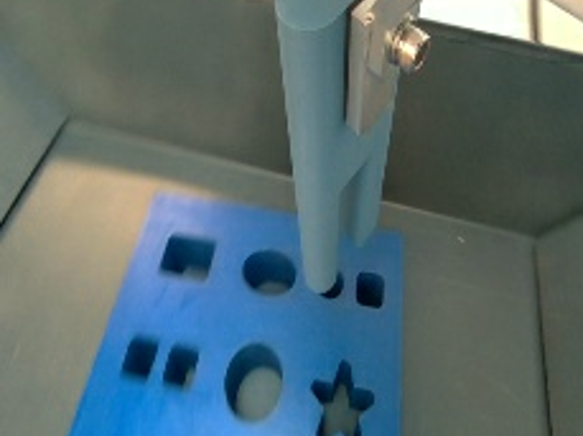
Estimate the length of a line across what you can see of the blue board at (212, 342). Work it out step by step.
Actual size ~ 23.0 cm
Opposite edges: (103, 342), (400, 342)
Apparent size = 400 - 103 = 297 px
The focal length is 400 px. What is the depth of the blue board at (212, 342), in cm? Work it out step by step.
Distance from the camera = focal length * actual size / apparent size = 400 * 23.0 / 297 = 31.0 cm
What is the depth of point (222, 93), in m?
0.404
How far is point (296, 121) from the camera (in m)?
0.138
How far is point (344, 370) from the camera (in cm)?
31.0
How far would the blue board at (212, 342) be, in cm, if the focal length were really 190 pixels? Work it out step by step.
Distance from the camera = focal length * actual size / apparent size = 190 * 23.0 / 297 = 14.7 cm
